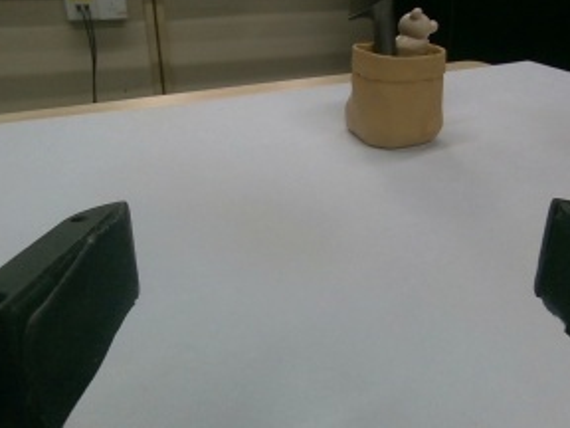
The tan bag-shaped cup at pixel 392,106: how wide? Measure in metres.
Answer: 0.075 m.
